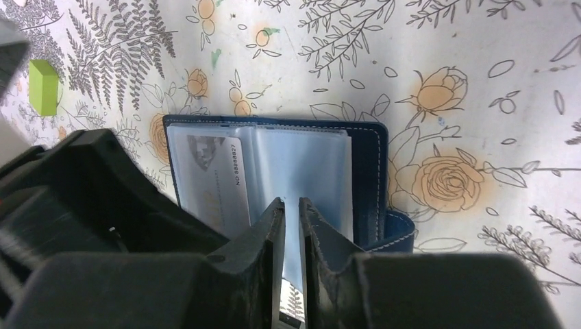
Prompt: Is the wallet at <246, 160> less than 0.8 inches away from the gripper tips or not?
Response: No.

Prompt: From the tips of the fingers, how far forward along the approach axis is the whitish VIP credit card in inches?
Response: About 0.8 inches.

Prompt: Is the gripper more to the left than the whitish VIP credit card is?
Response: No.

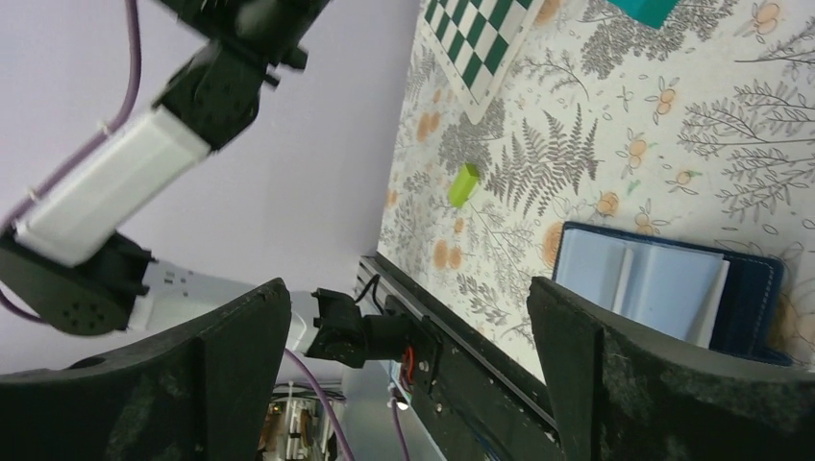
Prompt: Is the card holder at <697, 290> less than 4 inches away from the gripper tips or not?
Response: No.

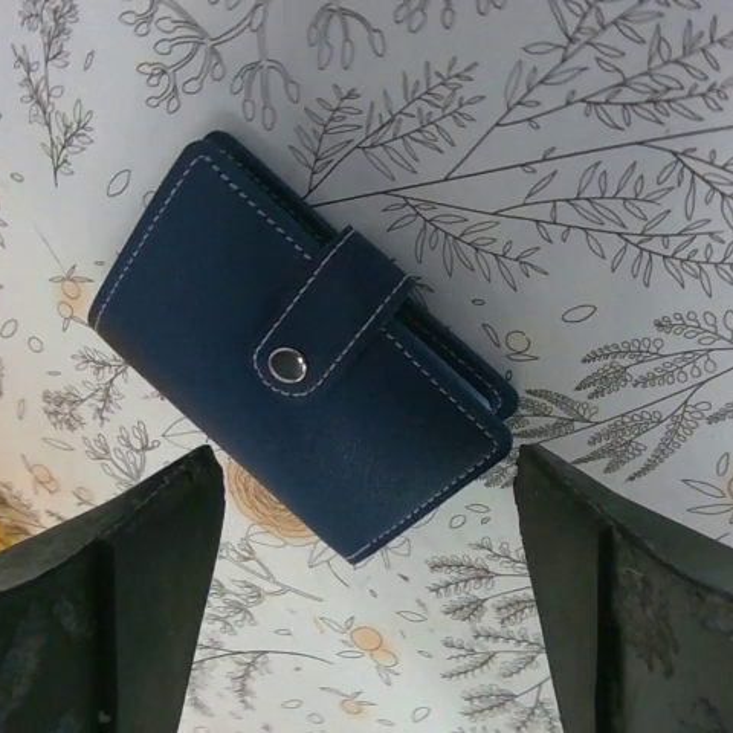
Prompt: Is the card holder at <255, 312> less than 4.2 inches away from the gripper tips or not?
Response: Yes.

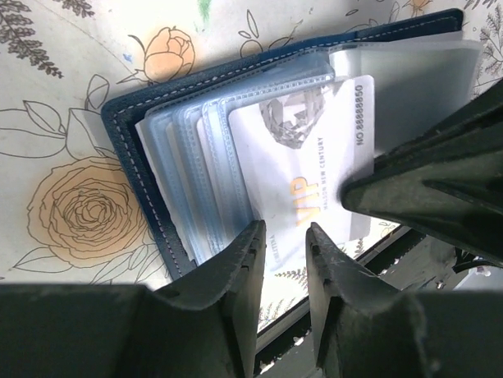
Prompt: Is the card holder at <123, 112> less than 2 inches away from the gripper tips or not?
Response: No.

